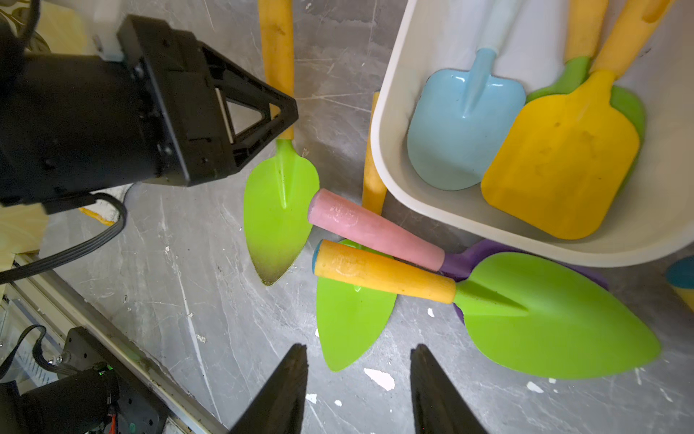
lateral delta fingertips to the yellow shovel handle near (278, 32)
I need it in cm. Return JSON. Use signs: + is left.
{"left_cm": 5.6}
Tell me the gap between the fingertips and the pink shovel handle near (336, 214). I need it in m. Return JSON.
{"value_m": 0.090}
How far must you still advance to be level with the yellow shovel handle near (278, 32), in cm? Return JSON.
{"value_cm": 15.6}
